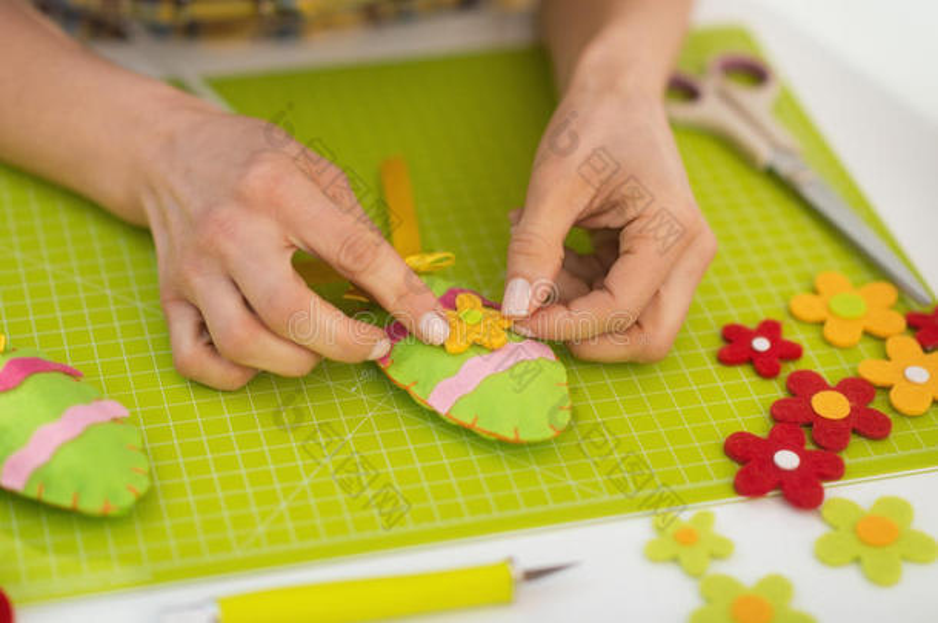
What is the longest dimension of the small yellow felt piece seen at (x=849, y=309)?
Approx. 0.050 meters.
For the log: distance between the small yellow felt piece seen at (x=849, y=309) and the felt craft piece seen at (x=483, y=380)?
Approx. 0.176 meters.
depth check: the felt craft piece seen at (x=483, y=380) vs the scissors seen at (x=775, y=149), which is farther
The scissors.
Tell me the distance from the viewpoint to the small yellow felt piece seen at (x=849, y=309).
Approx. 0.713 meters.
